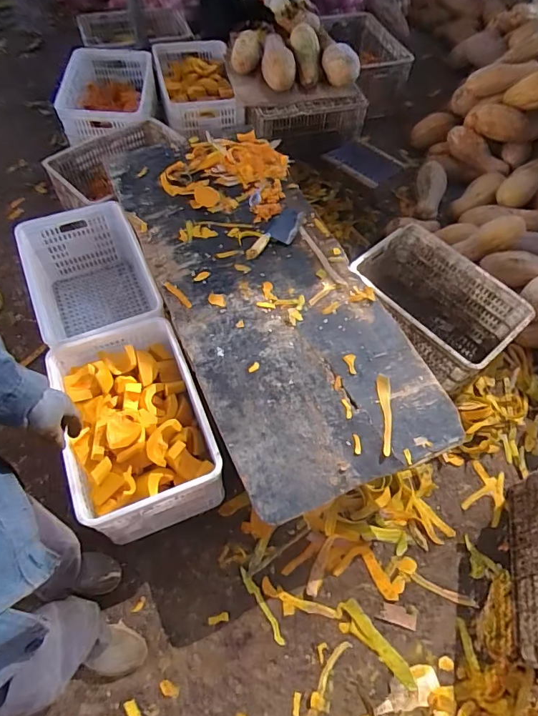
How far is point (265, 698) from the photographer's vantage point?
113.2cm

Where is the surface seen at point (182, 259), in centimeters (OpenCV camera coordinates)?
(-26.7, -30.5, 140.2)

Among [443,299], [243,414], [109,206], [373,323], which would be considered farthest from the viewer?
[443,299]

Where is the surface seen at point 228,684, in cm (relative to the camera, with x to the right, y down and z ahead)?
(-10.2, 82.9, 114.6)

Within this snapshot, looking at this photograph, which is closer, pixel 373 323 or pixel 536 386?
pixel 373 323

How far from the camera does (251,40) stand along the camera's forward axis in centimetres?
183.7

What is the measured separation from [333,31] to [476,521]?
7.303 ft

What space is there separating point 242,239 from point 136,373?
0.543 metres

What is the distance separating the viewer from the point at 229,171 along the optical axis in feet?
5.172

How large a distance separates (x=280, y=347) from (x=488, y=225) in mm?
967

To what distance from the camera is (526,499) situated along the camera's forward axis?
1336mm

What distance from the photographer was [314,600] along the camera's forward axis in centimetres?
123.6

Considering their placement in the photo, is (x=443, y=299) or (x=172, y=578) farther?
(x=443, y=299)

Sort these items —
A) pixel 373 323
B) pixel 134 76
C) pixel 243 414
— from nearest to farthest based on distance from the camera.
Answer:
pixel 243 414 < pixel 373 323 < pixel 134 76

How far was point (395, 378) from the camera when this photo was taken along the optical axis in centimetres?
125.0

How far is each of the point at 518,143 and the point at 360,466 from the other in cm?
175.1

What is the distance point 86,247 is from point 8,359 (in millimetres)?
1151

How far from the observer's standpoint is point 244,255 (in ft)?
4.664

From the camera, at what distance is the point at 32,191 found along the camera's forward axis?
1836 millimetres

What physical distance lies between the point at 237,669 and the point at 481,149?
84.56 inches

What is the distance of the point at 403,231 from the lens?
5.125 ft

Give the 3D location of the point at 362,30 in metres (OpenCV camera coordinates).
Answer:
(0.461, -1.620, 2.231)

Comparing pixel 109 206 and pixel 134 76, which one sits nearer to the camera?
pixel 109 206
